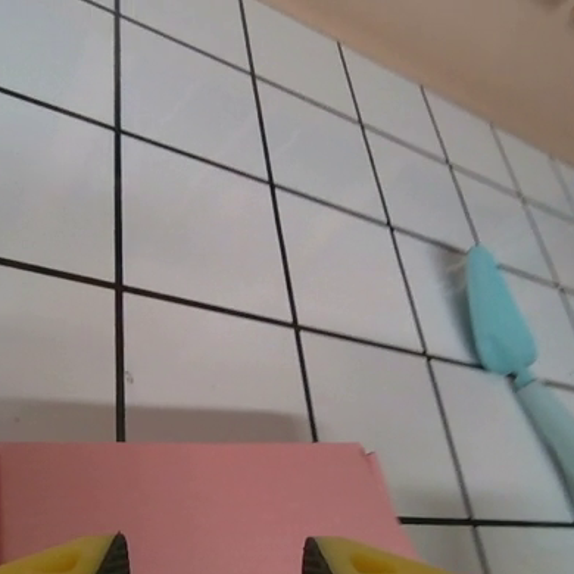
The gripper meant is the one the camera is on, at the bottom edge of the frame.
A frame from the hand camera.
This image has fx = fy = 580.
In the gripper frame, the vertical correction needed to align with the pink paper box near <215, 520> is 6 centimetres down.
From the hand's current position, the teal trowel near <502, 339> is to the right.
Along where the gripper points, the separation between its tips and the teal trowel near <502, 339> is 28 centimetres.
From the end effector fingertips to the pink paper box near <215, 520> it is 10 centimetres.
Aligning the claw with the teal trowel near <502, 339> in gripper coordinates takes 19 centimetres right and 9 centimetres down.
